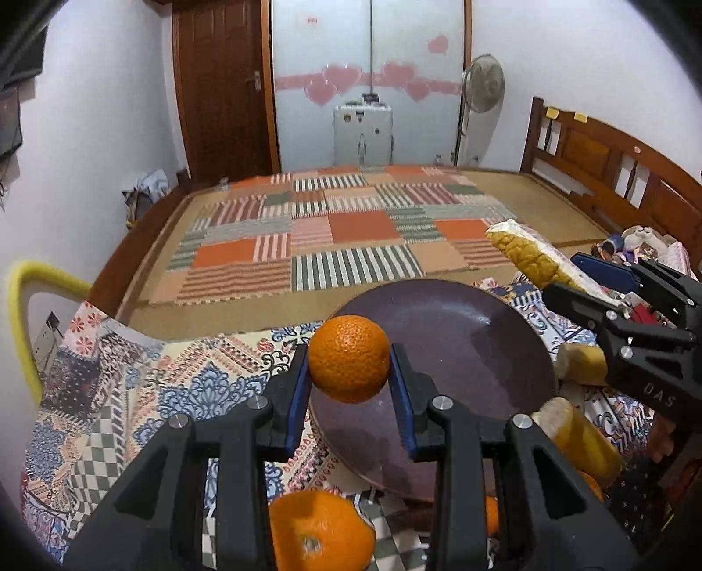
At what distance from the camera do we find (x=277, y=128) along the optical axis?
164.0cm

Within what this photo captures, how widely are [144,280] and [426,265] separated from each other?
29.47 inches

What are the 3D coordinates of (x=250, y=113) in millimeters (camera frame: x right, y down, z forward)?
(-907, -1509, 1943)

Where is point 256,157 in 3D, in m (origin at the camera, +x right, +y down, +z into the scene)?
(-0.887, -1.177, 2.217)

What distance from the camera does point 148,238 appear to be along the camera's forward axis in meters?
0.680

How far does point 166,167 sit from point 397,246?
7.457 ft

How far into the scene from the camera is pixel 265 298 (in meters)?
0.537

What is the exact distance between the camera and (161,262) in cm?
64.7

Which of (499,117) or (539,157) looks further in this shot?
(499,117)

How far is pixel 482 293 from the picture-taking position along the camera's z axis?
9.21 inches

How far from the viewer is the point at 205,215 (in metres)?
0.853

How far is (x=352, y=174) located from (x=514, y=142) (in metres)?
1.216

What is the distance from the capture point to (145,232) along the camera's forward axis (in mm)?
663

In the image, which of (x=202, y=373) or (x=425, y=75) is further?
(x=425, y=75)

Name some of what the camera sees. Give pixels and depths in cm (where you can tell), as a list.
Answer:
- wedge (531, 259): 13.8 cm
- patterned cloth (131, 395)
- dark purple plate (461, 346): 21.0 cm
- patchwork mat (333, 242): 68.7 cm

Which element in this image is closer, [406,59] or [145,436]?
[145,436]

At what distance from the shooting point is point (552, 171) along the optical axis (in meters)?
1.132

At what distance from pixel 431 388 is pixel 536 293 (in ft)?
0.887
